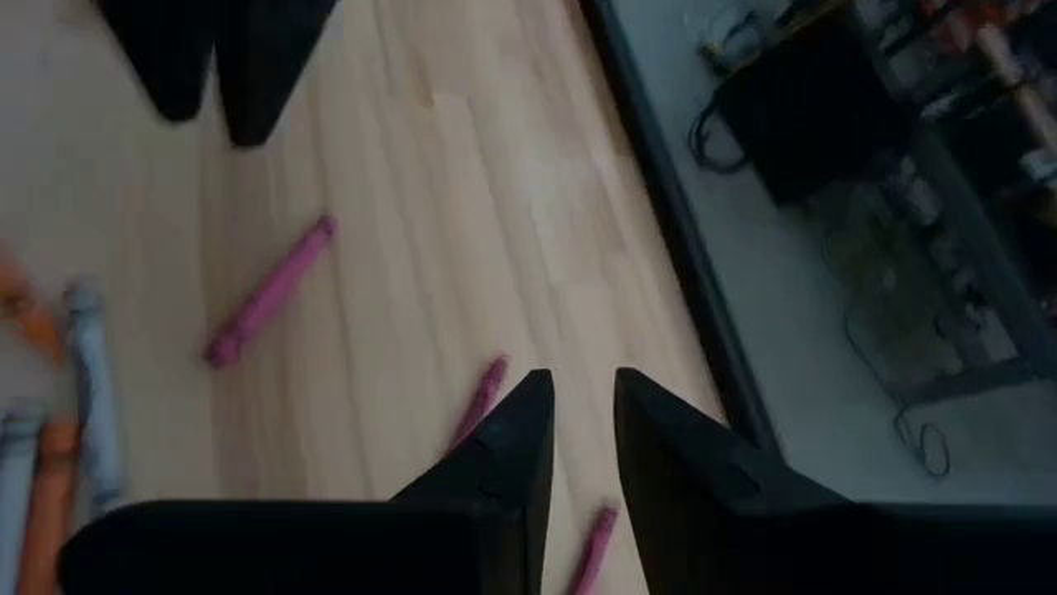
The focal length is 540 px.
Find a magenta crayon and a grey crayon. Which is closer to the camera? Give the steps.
Magenta crayon: pixel (255, 314), depth ≈ 20.5 cm
Grey crayon: pixel (96, 399), depth ≈ 16.7 cm
Comparison: 16.7 < 20.5
Closer to the camera: grey crayon
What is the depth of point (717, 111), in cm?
222.0
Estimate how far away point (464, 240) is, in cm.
27.8
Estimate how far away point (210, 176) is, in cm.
21.9
